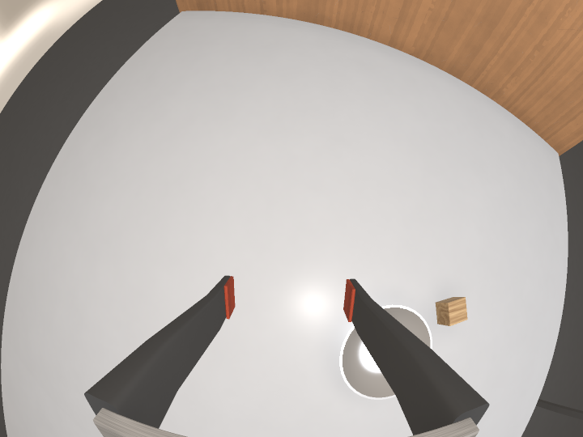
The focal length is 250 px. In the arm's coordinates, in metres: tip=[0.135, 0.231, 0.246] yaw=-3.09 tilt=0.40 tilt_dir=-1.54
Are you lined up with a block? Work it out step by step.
Block: pixel (451, 311)
Spot straight below the gripper: (288, 290)
Error right in the image ≈ 0.210 m
Error up in the image ≈ -0.036 m
Image right, in the arm's axes = (cos(yaw), sin(yaw)) = (cos(-3.09), sin(-3.09)) = (-0.999, -0.052)
Image up, in the arm's axes = (-sin(yaw), cos(yaw)) = (0.052, -0.999)
Move = error right × image right + error up × image up = 0.210 × (-0.999, -0.052) + (-0.036) × (0.052, -0.999) = (-0.212, 0.025) m
Goal = tip + move = (0.135, 0.231) + (-0.212, 0.025) = (-0.077, 0.256) m
Distance to move = √((-0.212)² + 0.025²) = 0.213 m
Lined up (within 0.02 m)? 0.213 ≥ 0.02, so no
